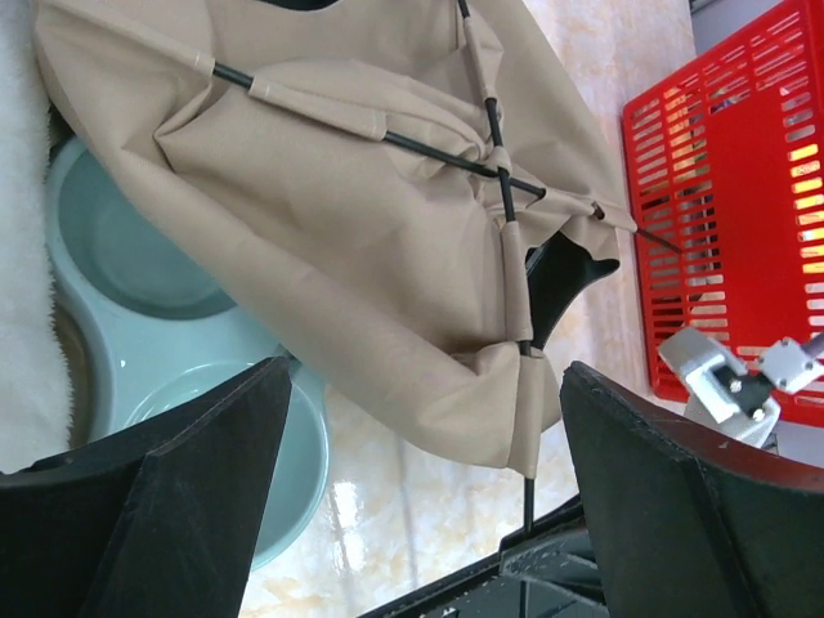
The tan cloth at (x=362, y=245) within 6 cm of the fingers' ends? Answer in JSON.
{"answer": false}

